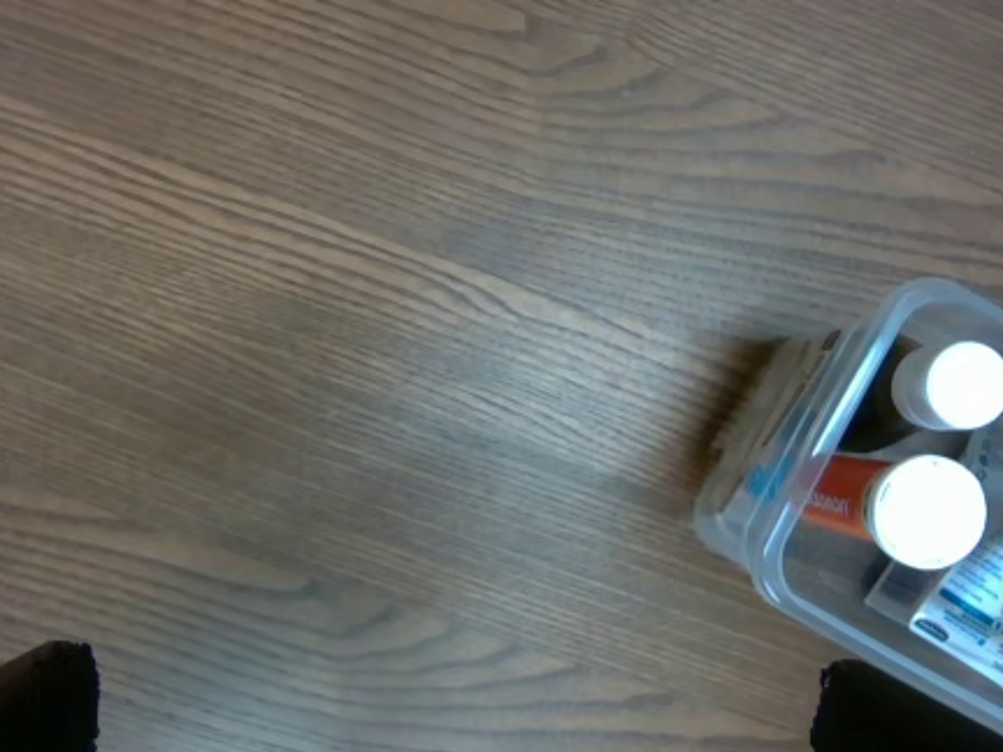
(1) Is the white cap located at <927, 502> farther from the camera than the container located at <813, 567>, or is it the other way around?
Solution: The container is more distant.
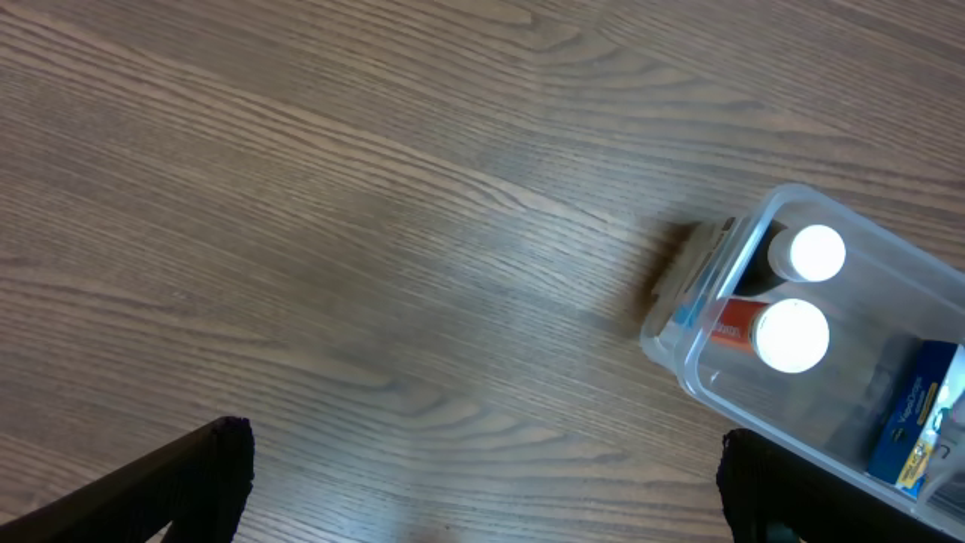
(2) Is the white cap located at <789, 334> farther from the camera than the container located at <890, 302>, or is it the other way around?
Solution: The container is more distant.
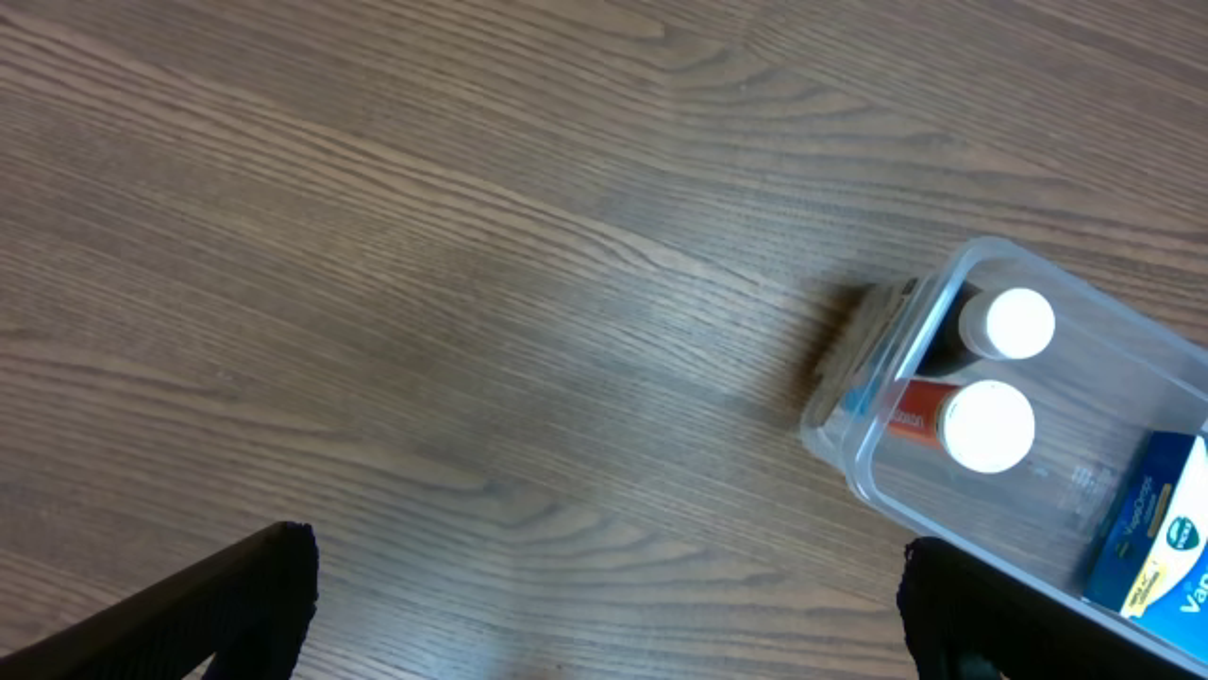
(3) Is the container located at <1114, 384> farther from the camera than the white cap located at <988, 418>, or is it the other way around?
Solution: The container is more distant.
